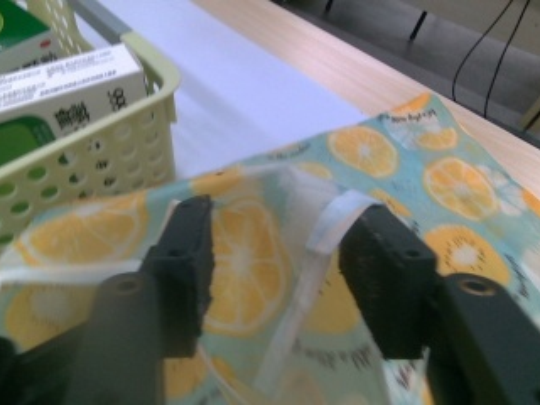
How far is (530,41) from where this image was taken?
46.00 inches

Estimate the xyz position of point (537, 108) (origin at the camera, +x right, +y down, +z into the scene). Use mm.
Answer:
(897, -316, 1293)

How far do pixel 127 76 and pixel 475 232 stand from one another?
22.2 centimetres

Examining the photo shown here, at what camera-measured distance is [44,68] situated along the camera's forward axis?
17.0cm

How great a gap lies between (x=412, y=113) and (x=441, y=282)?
0.838ft

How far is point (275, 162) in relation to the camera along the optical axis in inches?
10.16

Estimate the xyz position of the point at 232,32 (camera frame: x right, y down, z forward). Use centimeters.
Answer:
(-3.9, -17.3, 37.1)

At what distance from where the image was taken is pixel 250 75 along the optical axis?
1.086ft

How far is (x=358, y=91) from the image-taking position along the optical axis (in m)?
0.352

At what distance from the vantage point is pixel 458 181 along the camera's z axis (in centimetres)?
26.1

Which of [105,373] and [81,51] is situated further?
[81,51]

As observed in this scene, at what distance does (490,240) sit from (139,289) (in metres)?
0.232

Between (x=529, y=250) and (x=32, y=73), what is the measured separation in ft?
0.963

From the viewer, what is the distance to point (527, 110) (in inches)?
55.27

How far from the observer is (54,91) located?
0.535ft

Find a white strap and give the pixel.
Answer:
(340, 216)

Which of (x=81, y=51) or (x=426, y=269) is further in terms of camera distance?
(x=81, y=51)

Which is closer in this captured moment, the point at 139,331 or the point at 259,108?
the point at 139,331

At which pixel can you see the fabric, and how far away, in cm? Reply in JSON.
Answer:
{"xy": [394, 152], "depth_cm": 27.1}
